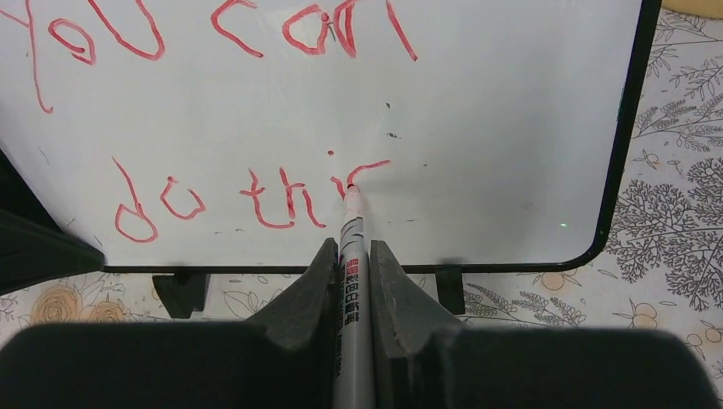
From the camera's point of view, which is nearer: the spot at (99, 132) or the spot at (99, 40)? the spot at (99, 40)
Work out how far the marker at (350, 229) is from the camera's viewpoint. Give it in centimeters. approximately 16.0 cm
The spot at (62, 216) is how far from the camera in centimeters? approximately 24.2 cm
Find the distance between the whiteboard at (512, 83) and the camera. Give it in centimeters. approximately 16.4 cm
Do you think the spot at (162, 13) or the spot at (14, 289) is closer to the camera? the spot at (162, 13)
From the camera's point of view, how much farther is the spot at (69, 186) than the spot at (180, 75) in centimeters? approximately 4.8 cm
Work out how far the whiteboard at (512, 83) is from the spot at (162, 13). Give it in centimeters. approximately 13.7 cm
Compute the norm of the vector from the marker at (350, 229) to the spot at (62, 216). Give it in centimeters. approximately 18.4 cm
